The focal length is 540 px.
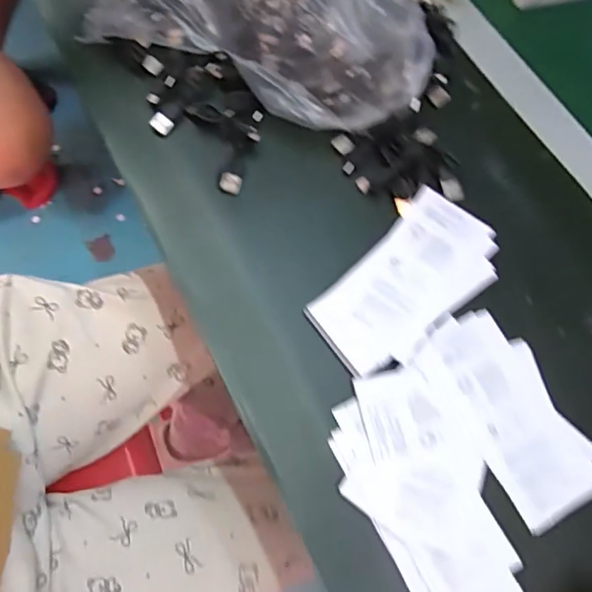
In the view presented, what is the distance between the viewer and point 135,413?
0.521 meters

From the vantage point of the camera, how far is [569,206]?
42.9cm

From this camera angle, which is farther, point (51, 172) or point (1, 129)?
point (51, 172)

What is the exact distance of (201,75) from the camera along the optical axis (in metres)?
0.407

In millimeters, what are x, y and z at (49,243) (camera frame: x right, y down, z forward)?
(-542, -117, 1126)

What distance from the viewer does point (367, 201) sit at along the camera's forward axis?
1.333 feet

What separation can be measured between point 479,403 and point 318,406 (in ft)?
0.333

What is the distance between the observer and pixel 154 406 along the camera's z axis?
0.527 metres

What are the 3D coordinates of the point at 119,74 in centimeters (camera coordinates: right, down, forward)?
(-14.4, -18.2, 41.2)

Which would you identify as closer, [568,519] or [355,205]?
[568,519]

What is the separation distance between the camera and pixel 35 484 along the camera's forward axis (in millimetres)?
461

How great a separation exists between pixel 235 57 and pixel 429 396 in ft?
0.900

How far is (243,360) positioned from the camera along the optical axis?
0.390m

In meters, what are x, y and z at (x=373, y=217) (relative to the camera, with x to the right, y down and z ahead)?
(0.056, -0.060, 0.404)

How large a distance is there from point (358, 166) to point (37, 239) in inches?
37.23

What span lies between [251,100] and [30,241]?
0.902 metres

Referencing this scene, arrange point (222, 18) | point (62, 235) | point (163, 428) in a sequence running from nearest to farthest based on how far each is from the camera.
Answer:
1. point (222, 18)
2. point (163, 428)
3. point (62, 235)

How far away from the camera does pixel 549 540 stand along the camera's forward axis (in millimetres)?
352

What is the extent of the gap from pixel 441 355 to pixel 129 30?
333 millimetres

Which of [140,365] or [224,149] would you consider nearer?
[224,149]

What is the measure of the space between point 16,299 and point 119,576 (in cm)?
24.9

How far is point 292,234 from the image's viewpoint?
39.9 centimetres

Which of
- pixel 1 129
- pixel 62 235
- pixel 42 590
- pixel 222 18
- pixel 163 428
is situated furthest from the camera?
pixel 62 235
